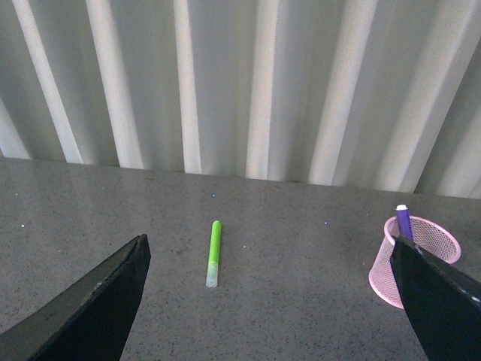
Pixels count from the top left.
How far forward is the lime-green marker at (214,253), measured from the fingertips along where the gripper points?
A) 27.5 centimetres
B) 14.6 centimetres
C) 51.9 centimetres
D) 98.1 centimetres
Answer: A
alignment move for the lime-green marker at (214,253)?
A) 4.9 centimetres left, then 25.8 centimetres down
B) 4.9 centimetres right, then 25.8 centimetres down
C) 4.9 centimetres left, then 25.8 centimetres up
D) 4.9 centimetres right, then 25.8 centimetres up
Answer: A
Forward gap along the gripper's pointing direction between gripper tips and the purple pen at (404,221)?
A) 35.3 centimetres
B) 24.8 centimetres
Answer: B
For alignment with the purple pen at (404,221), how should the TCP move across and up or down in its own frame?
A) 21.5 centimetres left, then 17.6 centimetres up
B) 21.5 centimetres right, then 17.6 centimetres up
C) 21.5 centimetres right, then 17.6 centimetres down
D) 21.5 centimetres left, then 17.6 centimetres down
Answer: C
